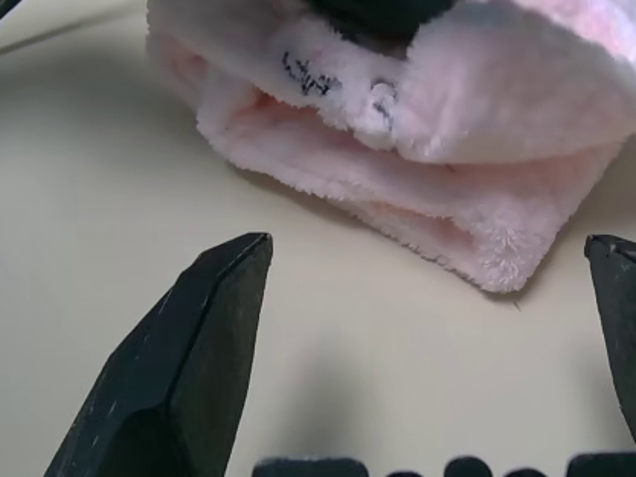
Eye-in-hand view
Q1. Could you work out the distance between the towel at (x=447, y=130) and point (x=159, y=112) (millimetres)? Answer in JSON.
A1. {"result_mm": 120}

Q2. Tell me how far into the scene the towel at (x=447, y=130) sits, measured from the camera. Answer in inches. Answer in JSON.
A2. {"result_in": 6}

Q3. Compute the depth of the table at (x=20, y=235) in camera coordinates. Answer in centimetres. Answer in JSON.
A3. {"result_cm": 18}

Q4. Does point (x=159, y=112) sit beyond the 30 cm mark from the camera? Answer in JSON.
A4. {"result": false}

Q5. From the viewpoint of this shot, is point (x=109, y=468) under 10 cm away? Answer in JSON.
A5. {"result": true}

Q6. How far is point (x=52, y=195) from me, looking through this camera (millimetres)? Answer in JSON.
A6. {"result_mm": 194}

